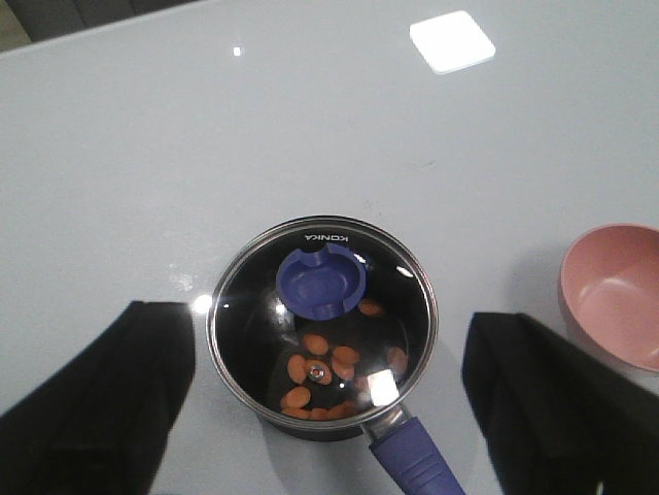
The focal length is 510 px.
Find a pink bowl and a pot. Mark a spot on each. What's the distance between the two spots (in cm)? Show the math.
Pink bowl: pixel (610, 270), depth ~ 47.4 cm
Pot: pixel (312, 339), depth ~ 45.0 cm
Offset in the image plane ~ 28.1 cm
Depth offset = 47.4 - 45.0 = 2.4 cm
Distance = sqrt(offset in the image plane**2 + depth offset**2) = sqrt(28.1**2 + 2.4**2) = 28.2 cm
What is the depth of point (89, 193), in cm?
55.2
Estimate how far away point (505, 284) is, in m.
0.485
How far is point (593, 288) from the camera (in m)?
0.471
